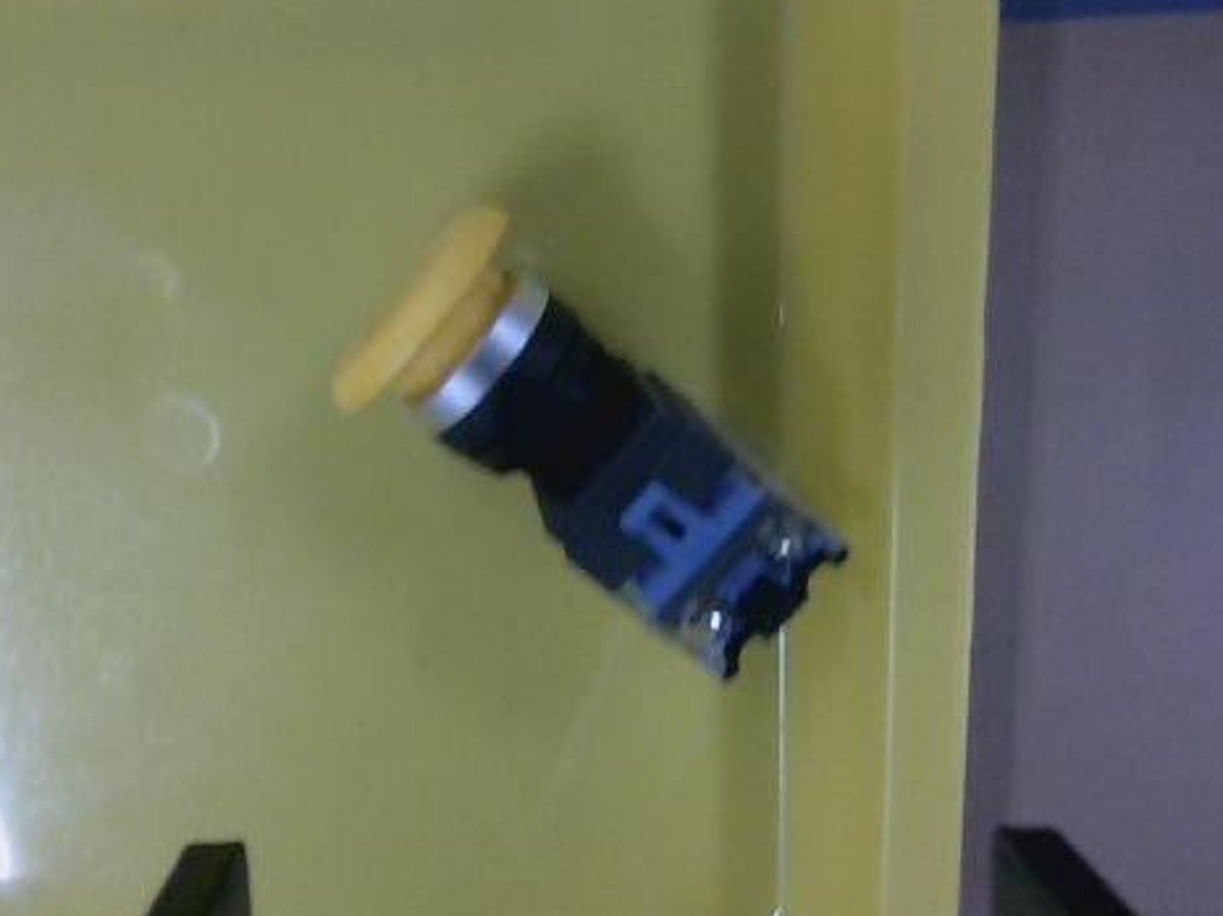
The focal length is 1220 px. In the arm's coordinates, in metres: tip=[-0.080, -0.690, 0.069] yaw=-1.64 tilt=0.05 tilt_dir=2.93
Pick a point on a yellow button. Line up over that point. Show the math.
Yellow button: at (583, 450)
Where the gripper would land: (589, 679)
Gap right in the picture ≈ -0.001 m
Gap up in the picture ≈ 0.050 m
Picture right, in the arm's axes = (cos(yaw), sin(yaw)) = (cos(-1.64), sin(-1.64)) = (-0.069, -0.998)
Picture up, in the arm's axes = (-sin(yaw), cos(yaw)) = (0.998, -0.069)
Move = gap right × picture right + gap up × picture up = -0.001 × (-0.069, -0.998) + 0.050 × (0.998, -0.069) = (0.050, -0.002) m
Target = tip + move = (-0.080, -0.690) + (0.050, -0.002) = (-0.030, -0.692) m
Length of the move = √(0.050² + (-0.002)²) = 0.050 m
Lined up before moving (within 0.02 m)? 0.050 ≥ 0.02, so no
